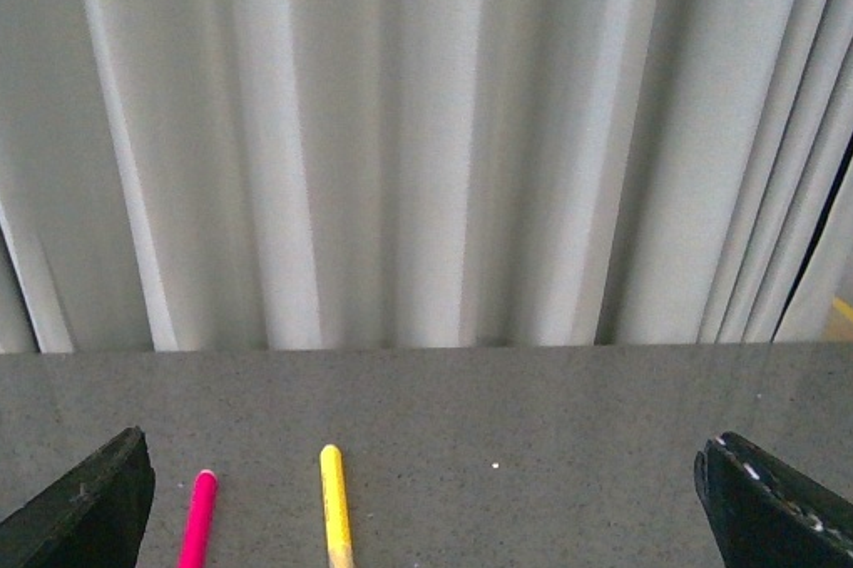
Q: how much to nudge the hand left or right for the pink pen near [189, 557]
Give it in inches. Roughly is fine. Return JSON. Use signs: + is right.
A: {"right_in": -5}
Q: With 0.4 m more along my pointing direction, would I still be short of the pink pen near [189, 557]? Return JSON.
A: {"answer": false}
